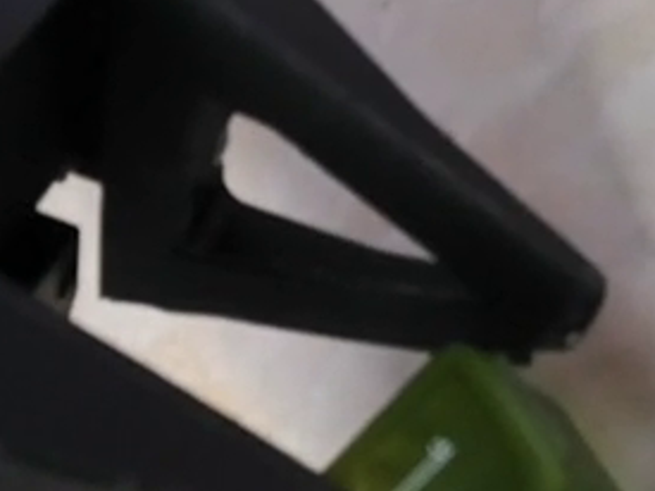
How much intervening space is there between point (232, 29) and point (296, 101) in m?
0.012

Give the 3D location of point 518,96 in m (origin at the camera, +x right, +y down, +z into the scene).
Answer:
(0.032, -0.025, 0.204)

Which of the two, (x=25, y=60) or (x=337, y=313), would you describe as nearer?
(x=25, y=60)

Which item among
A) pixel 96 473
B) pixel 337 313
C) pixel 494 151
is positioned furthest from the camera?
pixel 494 151

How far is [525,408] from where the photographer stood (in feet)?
0.479

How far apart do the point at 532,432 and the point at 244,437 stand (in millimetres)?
41

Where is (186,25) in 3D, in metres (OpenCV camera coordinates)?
(-0.018, -0.028, 0.154)

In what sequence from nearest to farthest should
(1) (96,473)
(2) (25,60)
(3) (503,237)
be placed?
(1) (96,473), (2) (25,60), (3) (503,237)

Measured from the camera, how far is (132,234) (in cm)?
18.4

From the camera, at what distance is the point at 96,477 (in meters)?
0.107

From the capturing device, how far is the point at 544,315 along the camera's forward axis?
0.164 m

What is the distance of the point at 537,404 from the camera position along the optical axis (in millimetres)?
150

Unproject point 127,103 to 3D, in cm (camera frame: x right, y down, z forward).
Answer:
(-2.8, -2.0, 16.7)

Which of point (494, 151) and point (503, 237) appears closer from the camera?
point (503, 237)

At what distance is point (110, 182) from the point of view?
0.178m

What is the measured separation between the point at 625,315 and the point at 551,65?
50mm

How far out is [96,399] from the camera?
11.1 cm

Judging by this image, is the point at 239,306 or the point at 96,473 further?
the point at 239,306

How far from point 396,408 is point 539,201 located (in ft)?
0.159

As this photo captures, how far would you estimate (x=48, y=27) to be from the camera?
140 mm

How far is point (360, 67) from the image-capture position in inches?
6.17

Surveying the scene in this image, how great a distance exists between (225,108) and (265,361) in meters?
0.068

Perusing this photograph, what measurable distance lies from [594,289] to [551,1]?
67 mm
